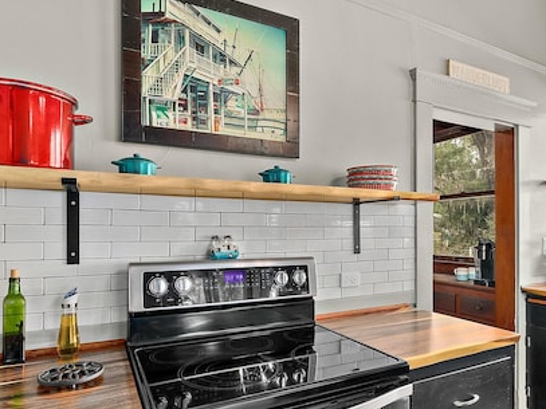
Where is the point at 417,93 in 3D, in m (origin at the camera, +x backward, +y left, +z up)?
(-2.32, -0.80, 0.61)

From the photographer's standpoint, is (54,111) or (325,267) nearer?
(54,111)

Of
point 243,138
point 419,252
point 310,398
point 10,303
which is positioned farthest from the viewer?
point 419,252

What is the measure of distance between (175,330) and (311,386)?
62 cm

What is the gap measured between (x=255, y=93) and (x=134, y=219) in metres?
0.75

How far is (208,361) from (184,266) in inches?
14.7

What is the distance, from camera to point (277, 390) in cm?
109

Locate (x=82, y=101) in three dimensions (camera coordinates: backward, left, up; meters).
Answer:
(-1.61, 0.68, 0.37)

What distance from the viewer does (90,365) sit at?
4.14ft

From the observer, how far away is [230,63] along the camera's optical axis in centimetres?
186

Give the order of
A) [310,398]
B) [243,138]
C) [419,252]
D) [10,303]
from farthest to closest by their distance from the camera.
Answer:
[419,252] → [243,138] → [10,303] → [310,398]

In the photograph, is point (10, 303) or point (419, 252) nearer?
point (10, 303)

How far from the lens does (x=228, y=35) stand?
6.12 ft

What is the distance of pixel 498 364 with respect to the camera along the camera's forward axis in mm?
1568

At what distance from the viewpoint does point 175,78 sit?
5.70 feet

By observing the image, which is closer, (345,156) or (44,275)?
(44,275)

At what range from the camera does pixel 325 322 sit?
191 centimetres

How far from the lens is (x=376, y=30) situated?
2254mm

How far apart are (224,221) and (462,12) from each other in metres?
2.00

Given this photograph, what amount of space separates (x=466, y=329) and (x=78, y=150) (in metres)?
1.68

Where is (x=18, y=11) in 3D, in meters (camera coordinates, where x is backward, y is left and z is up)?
(-1.55, 0.85, 0.64)

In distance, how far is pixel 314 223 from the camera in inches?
78.8

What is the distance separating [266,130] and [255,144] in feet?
0.27
